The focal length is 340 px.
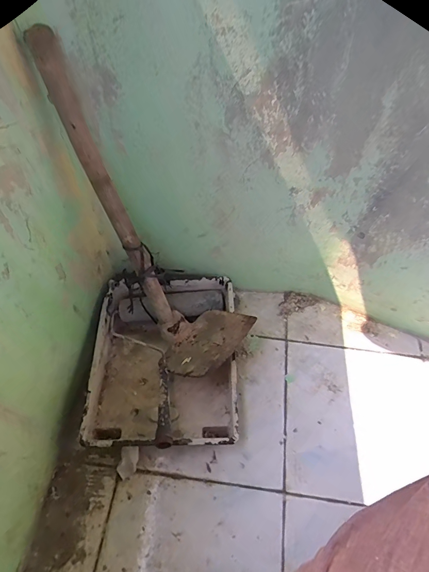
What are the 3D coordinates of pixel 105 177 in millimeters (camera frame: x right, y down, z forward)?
(-171, -172, 543)

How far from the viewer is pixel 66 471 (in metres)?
0.624

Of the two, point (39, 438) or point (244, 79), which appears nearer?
point (244, 79)

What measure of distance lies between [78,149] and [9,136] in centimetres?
9.5

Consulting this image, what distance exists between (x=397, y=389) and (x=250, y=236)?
0.458 metres

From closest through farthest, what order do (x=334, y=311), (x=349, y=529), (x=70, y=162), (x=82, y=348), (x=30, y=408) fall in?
1. (x=349, y=529)
2. (x=30, y=408)
3. (x=70, y=162)
4. (x=82, y=348)
5. (x=334, y=311)

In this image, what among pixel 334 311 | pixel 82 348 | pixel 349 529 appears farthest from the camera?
pixel 334 311

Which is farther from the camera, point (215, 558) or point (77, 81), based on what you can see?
point (215, 558)

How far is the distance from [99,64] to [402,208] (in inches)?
20.86

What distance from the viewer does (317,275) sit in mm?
773

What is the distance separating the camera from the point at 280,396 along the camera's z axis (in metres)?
0.703

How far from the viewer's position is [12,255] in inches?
18.56

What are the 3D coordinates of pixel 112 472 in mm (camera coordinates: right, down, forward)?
(-183, 336, 621)

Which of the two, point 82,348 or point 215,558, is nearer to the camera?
point 215,558

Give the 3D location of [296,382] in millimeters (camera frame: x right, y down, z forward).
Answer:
(172, 201, 720)

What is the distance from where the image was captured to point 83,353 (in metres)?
0.707

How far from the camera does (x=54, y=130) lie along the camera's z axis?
1.802 ft

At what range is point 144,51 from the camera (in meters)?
0.458

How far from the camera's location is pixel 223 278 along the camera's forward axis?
777 mm

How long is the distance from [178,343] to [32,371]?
0.275 m

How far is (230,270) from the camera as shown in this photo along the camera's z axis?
0.789 m

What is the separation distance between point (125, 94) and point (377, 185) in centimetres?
42.6

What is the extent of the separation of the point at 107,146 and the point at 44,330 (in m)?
0.318
